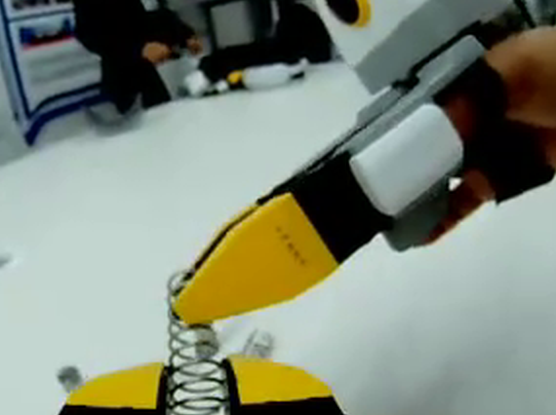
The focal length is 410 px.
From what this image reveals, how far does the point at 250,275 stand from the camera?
0.119 m

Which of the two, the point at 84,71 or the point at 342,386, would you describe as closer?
the point at 342,386

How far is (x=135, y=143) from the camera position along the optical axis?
34.26 inches

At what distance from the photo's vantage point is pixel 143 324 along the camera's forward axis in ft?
0.964

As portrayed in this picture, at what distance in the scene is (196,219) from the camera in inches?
18.17

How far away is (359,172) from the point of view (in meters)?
0.117

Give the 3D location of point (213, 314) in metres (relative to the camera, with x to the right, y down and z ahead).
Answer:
(-0.018, 0.032, 0.120)

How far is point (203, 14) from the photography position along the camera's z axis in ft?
10.446

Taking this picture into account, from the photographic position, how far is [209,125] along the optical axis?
91.7 centimetres

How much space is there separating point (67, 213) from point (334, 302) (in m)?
0.406

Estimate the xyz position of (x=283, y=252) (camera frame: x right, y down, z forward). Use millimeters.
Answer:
(2, 13, 119)

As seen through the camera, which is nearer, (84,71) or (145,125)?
(145,125)

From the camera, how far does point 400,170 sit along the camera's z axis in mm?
115

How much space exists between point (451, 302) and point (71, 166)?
758 mm

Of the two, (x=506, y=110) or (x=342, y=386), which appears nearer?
(x=506, y=110)

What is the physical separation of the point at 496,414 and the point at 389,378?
7.0cm

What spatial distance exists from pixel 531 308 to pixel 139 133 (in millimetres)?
911
